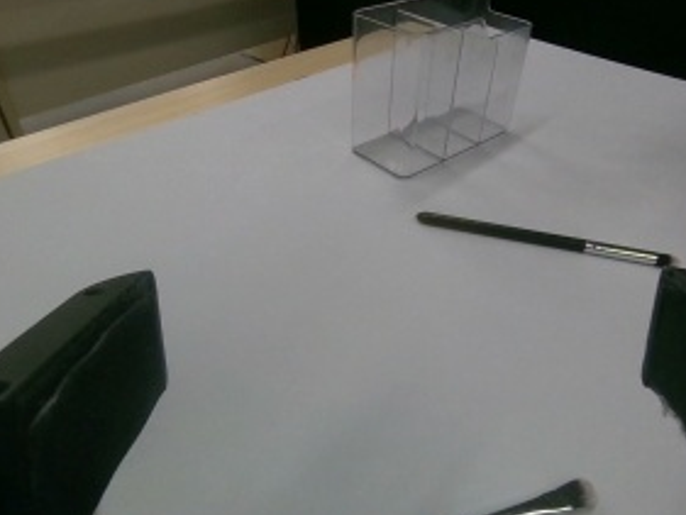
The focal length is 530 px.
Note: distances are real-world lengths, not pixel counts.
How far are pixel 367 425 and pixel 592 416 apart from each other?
0.097 metres

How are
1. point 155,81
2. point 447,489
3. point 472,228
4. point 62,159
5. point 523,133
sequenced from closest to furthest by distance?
point 447,489
point 472,228
point 62,159
point 523,133
point 155,81

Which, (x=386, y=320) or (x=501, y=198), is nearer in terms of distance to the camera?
(x=386, y=320)

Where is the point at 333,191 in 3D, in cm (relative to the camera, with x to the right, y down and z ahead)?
(-0.6, -4.4, 35.7)

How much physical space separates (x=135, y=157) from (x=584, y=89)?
40.4 centimetres

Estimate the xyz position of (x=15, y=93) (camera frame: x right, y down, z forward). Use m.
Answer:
(-0.819, -0.410, 1.333)

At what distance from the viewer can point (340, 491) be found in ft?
0.658

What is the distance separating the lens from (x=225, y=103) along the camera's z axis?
0.460 metres

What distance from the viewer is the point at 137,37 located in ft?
4.748

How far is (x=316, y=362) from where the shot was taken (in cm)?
24.7

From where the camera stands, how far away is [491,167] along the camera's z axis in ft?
1.262

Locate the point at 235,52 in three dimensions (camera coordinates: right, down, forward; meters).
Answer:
(-0.337, -0.645, 1.669)

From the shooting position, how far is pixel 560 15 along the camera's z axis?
0.921m

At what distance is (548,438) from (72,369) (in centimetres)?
20.2

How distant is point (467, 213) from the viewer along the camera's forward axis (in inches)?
13.38

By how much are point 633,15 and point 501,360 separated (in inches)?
32.52

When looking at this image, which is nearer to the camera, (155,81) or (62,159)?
(62,159)

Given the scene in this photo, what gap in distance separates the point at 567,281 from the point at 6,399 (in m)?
0.284

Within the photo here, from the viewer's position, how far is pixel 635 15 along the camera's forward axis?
0.831 meters

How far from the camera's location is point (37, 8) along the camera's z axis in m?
1.269

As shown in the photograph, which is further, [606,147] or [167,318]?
[606,147]

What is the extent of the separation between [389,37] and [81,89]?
135.8cm

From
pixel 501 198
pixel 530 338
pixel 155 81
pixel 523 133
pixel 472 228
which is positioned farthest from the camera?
pixel 155 81
